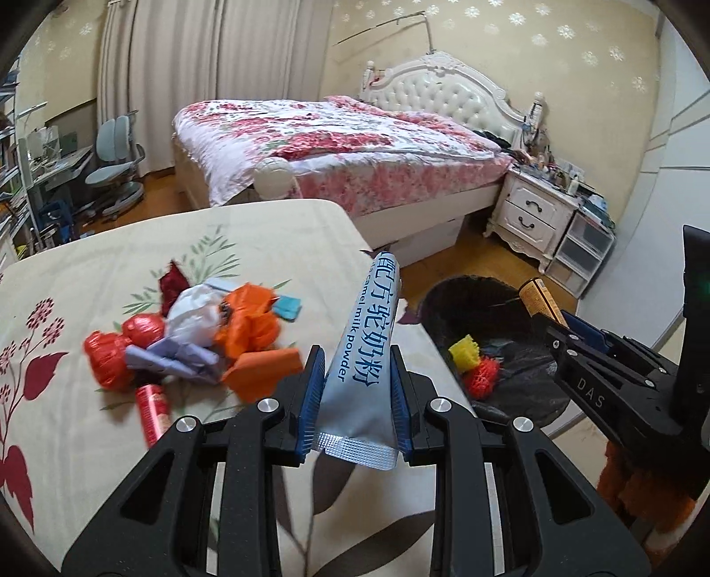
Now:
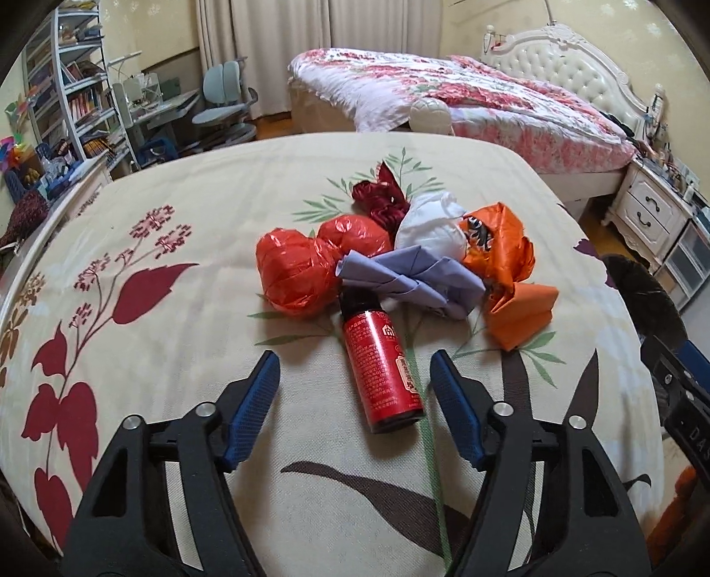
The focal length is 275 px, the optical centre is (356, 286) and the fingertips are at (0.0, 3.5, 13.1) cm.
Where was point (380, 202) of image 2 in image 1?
[171, 294]
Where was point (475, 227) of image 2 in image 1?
[224, 309]
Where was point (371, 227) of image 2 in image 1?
[153, 321]
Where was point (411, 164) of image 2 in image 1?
[218, 244]
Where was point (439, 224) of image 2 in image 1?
[188, 315]
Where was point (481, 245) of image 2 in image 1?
[226, 324]
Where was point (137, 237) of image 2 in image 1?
[31, 328]
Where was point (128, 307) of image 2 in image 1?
[31, 387]
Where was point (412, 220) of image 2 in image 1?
[172, 315]
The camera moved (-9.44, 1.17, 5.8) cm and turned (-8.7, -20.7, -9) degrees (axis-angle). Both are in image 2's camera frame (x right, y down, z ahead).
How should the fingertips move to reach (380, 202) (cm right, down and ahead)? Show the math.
Match in image 1: (171, 294)
Lens distortion: too large to triangulate
Estimated depth ~ 18.6 cm
Right of the camera ~ 1.7 cm
Down from the camera ~ -5.9 cm
Offset = (right, down, depth) - fingertips = (1.7, -5.9, 18.6) - (0.0, 3.5, 13.1) = (1.7, -9.4, 5.5) cm
Would closing now pinch that exact spot? no
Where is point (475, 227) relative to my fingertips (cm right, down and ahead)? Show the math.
Match in image 1: (224, 309)
Lens distortion: too large to triangulate
Estimated depth ~ 14.9 cm
Right of the camera ~ 7.1 cm
Down from the camera ~ -3.5 cm
Offset = (right, down, depth) - fingertips = (7.1, -3.5, 14.9) - (0.0, 3.5, 13.1) = (7.1, -7.0, 1.8) cm
Would closing now pinch that exact spot? no
